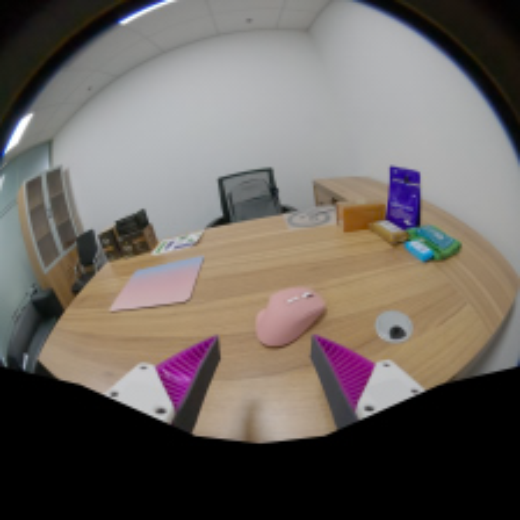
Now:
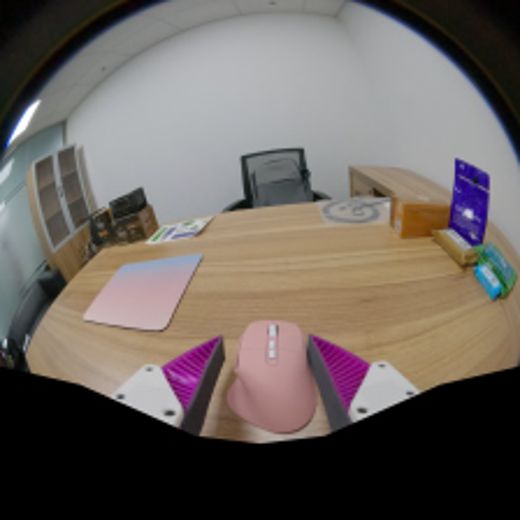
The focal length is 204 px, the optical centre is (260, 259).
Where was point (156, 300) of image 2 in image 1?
[176, 286]
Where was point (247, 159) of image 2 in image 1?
[223, 180]
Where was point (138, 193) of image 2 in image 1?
[141, 214]
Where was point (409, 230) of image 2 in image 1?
[351, 226]
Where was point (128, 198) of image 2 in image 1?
[134, 217]
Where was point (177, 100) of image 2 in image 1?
[158, 126]
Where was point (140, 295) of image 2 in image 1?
[161, 286]
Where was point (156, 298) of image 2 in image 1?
[176, 285]
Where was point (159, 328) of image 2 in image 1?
[184, 300]
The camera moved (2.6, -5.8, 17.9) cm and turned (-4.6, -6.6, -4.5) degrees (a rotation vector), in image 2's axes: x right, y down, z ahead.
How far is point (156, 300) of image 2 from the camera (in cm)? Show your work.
In image 1: (176, 286)
Lens distortion: too large to triangulate
Estimated depth ≈ 31.5 cm
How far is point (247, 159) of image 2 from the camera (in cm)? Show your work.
In image 1: (223, 180)
Lens distortion: too large to triangulate
Estimated depth ≈ 123.5 cm
